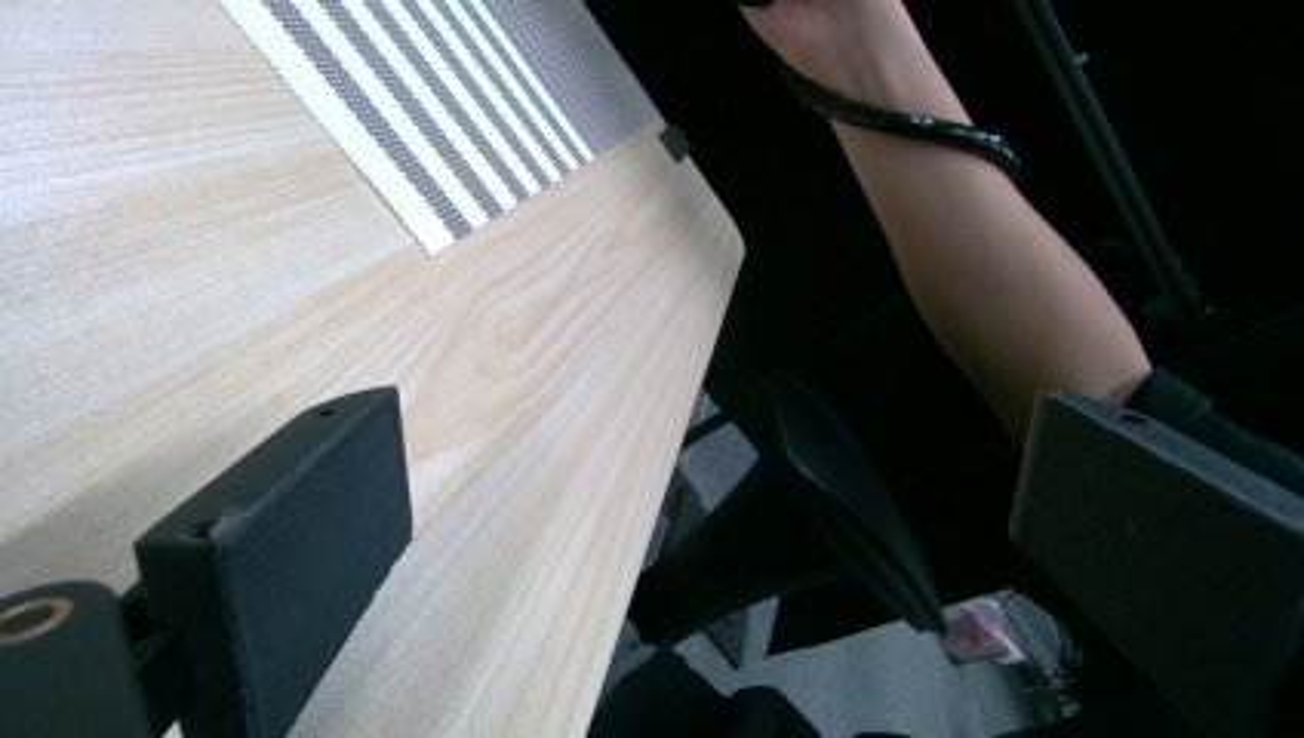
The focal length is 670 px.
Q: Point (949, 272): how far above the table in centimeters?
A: It's 10.3 centimetres up.
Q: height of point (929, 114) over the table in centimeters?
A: Its height is 13.2 centimetres.
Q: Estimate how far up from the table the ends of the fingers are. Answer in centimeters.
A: The drop is 6.4 centimetres.
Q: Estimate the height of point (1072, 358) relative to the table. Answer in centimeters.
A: Its height is 13.2 centimetres.
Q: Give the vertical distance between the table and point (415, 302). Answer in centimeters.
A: Its height is 0.0 centimetres.
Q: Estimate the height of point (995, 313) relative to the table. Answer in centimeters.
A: Its height is 11.2 centimetres.
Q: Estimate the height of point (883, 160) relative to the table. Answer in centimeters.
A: It's 10.3 centimetres up.
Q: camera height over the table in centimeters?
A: It's 10.8 centimetres up.
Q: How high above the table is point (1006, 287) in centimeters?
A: Its height is 12.2 centimetres.
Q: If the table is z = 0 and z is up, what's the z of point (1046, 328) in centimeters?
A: It's 12.9 centimetres up.
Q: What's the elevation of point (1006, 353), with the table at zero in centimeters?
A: It's 10.6 centimetres up.
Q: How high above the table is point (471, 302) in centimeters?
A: Its height is 0.0 centimetres.
